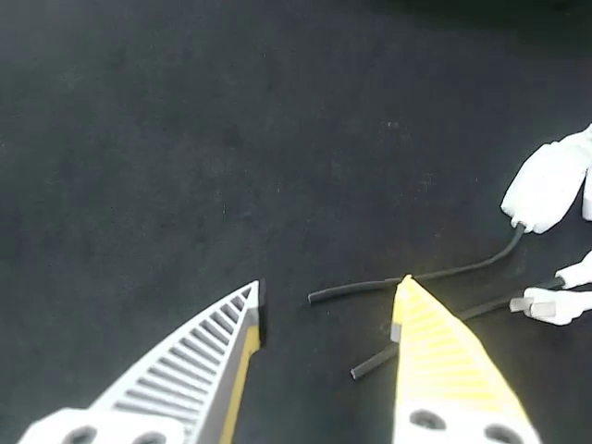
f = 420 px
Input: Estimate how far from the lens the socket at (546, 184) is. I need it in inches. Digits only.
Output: 9.2
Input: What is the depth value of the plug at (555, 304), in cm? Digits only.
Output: 20.2
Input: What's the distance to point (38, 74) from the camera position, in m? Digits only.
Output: 0.244
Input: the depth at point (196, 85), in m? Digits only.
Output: 0.255
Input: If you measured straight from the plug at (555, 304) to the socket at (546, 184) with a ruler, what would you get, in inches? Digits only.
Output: 2.7
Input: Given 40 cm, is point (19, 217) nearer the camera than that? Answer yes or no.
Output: yes
